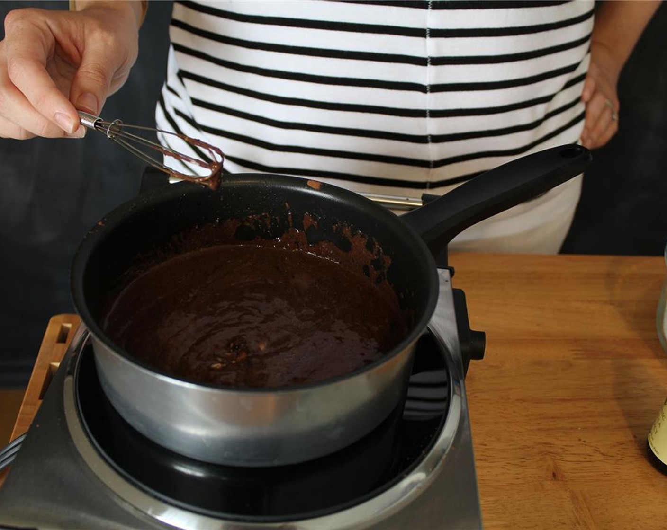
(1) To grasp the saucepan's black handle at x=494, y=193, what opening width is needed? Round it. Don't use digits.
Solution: one inch
